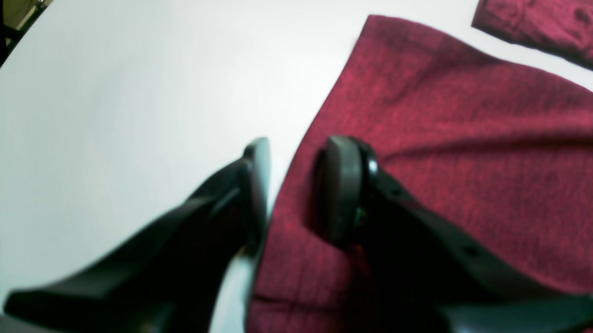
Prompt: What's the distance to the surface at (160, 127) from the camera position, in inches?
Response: 5.4 inches.

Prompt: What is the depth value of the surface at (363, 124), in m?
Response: 0.134 meters.

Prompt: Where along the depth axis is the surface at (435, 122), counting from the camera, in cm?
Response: 13.4 centimeters.

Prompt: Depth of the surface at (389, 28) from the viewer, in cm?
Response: 14.6 centimeters.

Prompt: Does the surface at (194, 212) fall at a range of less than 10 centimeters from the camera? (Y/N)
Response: Y.

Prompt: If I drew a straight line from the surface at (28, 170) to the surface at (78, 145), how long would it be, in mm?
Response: 30 millimeters.

